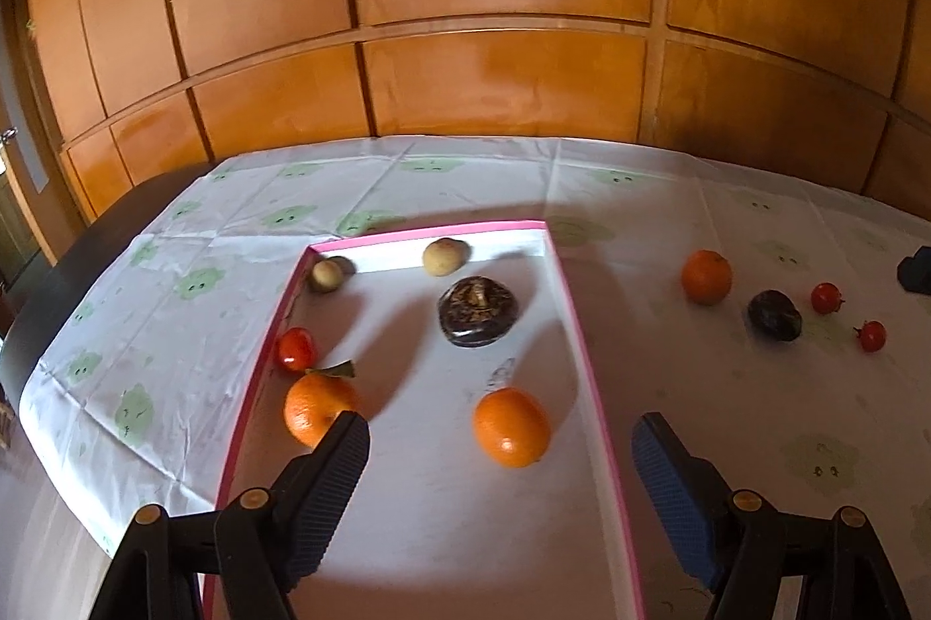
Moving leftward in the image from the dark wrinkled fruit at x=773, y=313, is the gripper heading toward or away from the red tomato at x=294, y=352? Toward.
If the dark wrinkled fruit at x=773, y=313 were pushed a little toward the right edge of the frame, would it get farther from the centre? Yes.
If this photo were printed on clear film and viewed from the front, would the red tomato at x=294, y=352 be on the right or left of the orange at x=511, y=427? Left.
